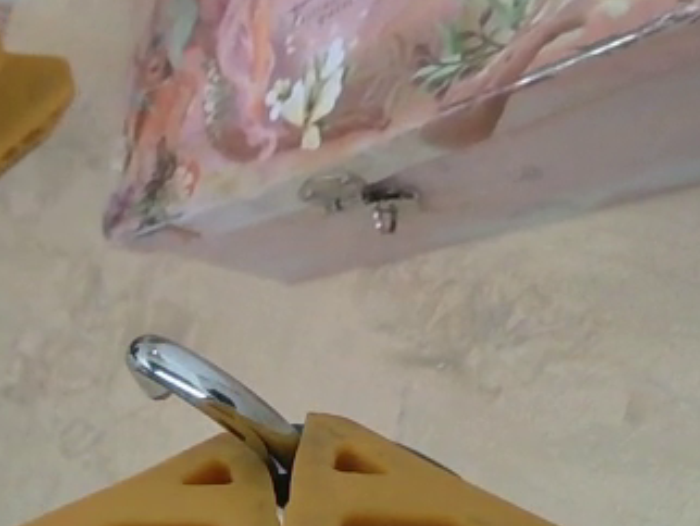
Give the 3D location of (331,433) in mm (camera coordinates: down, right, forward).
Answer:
(17, -2, 91)

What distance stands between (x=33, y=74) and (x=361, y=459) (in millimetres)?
266

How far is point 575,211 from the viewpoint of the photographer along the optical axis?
0.265 metres

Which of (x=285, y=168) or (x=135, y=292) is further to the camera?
(x=135, y=292)

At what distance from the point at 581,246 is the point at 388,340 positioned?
8.3 centimetres

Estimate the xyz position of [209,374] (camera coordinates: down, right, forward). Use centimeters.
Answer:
(1.1, -1.5, 9.0)

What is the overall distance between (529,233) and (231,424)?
205mm

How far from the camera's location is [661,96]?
18.7 cm

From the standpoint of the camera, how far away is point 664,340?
242 mm

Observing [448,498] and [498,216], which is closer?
[448,498]

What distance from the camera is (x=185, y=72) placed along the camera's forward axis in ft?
0.978

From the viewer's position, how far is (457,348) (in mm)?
294

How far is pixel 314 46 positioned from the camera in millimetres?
244

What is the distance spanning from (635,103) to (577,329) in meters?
0.090

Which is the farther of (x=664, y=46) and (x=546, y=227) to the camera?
(x=546, y=227)

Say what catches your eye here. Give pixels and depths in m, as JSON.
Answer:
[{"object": "padlock", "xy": [207, 387], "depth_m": 0.089}]

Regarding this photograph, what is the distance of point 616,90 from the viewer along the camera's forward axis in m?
0.184

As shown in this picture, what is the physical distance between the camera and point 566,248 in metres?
0.270
